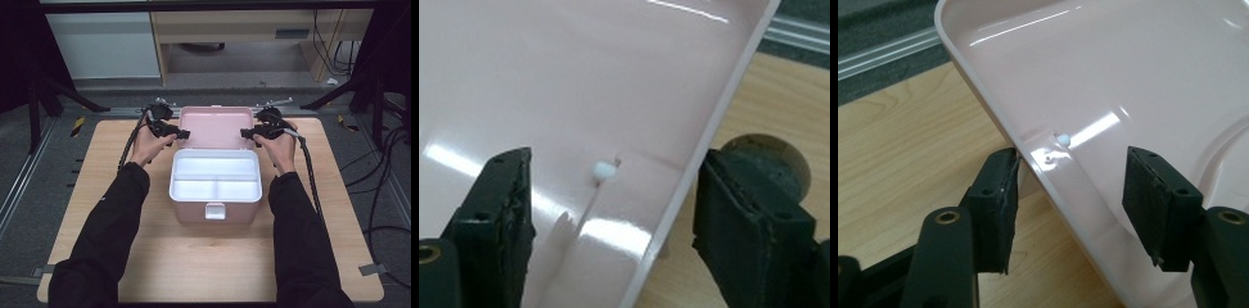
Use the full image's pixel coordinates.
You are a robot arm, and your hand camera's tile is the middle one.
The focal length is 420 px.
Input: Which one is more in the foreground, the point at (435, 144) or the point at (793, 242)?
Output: That would be the point at (793, 242).
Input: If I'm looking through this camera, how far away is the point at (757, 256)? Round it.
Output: The camera is 0.07 metres from the point at (757, 256).
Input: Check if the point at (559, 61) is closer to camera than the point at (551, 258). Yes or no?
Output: no
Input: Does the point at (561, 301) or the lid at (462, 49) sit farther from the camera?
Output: I'd go with the lid at (462, 49).
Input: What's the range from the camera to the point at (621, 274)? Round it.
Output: It's roughly 0.10 metres from the lens.
